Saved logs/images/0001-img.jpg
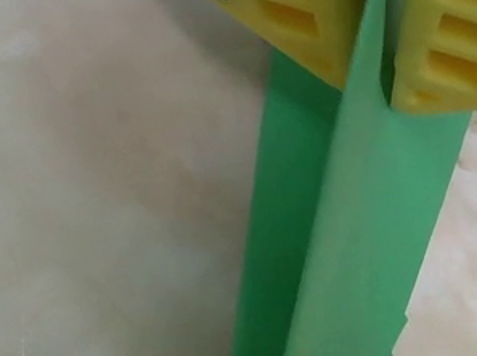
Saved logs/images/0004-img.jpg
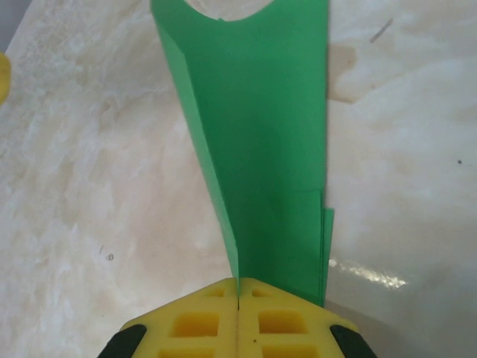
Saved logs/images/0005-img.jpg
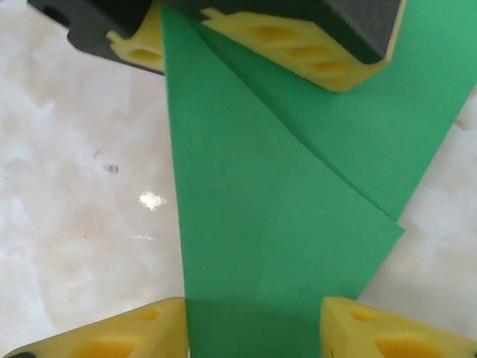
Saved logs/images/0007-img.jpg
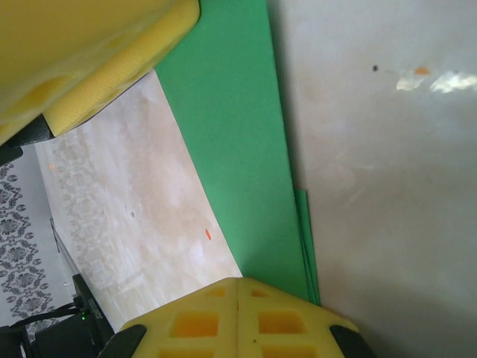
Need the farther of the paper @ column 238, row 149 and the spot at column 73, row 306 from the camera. The spot at column 73, row 306.
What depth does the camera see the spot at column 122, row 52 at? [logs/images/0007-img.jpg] ~6.7cm.
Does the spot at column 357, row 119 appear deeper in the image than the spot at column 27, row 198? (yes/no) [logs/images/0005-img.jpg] No.
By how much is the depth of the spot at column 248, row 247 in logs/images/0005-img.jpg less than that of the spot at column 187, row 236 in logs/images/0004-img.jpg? 2.1cm.
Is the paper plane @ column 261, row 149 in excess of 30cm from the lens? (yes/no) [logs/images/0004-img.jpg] No.
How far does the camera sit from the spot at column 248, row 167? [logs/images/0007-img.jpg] ~7.7cm.
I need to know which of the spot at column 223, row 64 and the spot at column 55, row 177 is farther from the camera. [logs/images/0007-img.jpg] The spot at column 55, row 177.
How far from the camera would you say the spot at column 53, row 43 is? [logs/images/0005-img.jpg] ~17.1cm.
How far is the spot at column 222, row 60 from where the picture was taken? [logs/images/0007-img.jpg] ~7.3cm.
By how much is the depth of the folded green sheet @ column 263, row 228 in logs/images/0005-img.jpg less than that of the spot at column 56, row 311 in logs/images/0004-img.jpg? 5.3cm.
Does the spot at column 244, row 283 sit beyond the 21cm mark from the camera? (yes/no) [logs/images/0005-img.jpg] No.
